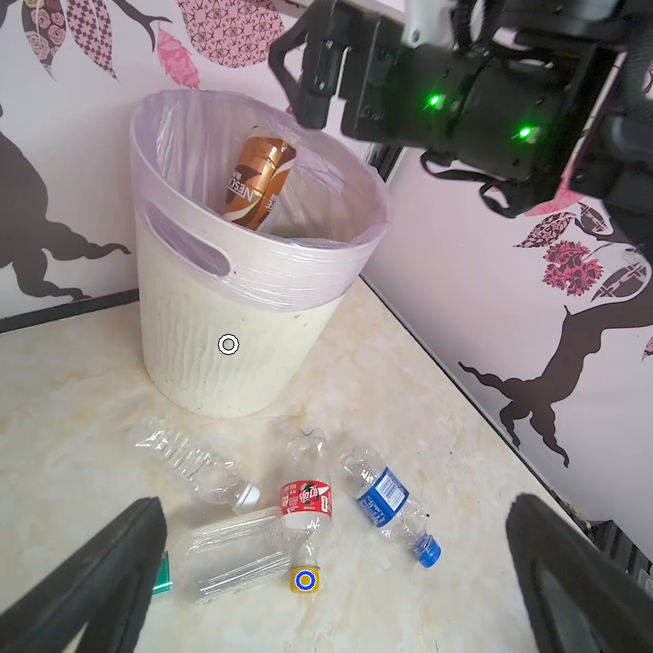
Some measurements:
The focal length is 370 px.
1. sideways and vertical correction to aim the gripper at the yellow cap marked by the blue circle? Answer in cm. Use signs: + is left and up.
[+2.6, -30.9]
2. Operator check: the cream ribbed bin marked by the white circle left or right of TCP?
left
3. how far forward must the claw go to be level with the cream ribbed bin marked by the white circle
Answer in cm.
25.7
